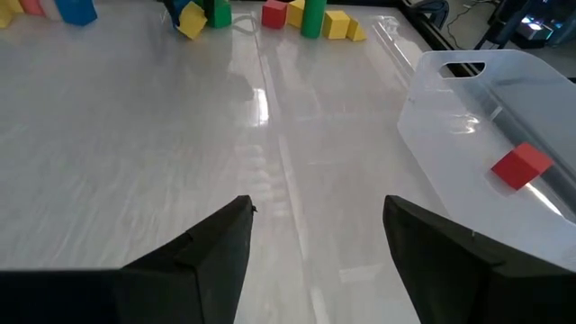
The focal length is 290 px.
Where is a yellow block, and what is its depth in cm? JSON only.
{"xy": [337, 19], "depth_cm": 44.0}
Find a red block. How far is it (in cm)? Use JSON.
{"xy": [525, 163], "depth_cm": 27.3}
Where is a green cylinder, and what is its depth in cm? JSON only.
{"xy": [315, 18], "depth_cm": 43.1}
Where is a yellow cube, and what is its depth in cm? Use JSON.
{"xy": [294, 13], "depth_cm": 45.8}
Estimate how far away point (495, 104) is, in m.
0.347
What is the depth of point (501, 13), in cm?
184.9
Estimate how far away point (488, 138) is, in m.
0.337
